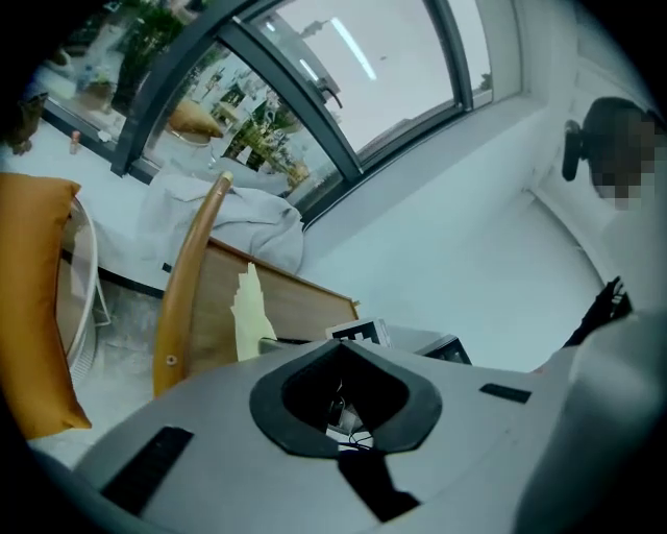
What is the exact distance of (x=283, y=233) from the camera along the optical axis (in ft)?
1.981

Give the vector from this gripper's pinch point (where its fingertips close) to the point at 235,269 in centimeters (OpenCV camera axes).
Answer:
(-23.4, -4.2, 20.6)

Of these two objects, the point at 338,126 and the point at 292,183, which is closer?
the point at 338,126

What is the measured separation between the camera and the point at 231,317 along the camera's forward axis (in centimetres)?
25.6

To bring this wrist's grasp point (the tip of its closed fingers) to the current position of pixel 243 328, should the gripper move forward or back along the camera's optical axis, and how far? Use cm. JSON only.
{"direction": "forward", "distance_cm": 10.5}

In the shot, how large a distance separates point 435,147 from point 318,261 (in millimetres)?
803

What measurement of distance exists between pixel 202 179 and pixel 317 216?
0.588 m

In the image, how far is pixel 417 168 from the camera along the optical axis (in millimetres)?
605

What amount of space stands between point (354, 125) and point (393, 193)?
1.191ft

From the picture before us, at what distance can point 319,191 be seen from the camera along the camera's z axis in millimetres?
882

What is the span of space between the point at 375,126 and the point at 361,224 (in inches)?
19.42

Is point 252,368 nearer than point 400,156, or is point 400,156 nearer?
point 252,368

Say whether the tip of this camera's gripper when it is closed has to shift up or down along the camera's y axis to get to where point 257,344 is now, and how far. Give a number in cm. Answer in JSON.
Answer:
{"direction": "down", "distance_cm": 7.2}

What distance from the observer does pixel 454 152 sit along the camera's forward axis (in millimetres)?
521

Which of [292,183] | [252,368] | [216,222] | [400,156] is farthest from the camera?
[292,183]

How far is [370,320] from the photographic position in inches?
7.02

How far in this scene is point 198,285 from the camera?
8.96 inches

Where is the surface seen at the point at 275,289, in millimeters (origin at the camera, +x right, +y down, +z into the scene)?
(-159, 66, 396)

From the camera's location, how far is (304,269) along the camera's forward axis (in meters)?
0.779

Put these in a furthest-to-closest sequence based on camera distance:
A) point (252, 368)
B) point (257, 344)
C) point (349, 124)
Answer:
point (349, 124), point (257, 344), point (252, 368)

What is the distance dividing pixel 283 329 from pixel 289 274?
0.165 metres

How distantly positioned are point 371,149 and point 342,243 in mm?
515

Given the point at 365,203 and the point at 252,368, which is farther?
the point at 365,203

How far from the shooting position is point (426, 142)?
61.1cm

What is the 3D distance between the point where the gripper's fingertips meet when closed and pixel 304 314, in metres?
0.356

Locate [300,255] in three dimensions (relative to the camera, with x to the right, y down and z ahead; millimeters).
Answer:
(-154, -41, 673)

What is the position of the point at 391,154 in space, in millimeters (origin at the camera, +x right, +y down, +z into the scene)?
(278, -553, 675)
